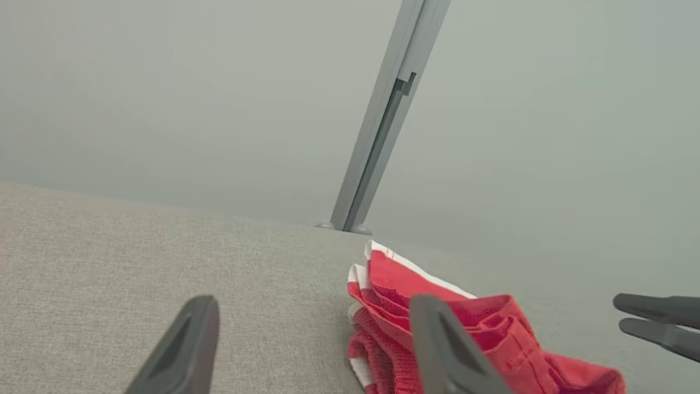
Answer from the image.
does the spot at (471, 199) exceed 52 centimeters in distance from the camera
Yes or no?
Yes
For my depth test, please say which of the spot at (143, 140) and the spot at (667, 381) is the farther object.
The spot at (143, 140)
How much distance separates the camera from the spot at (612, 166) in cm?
~94.7 centimeters
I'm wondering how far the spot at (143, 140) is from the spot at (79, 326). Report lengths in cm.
~46.1 centimeters
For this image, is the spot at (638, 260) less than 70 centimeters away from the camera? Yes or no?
No
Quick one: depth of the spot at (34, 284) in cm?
~28.2 centimeters
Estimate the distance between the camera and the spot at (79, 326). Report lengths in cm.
~26.1 centimeters
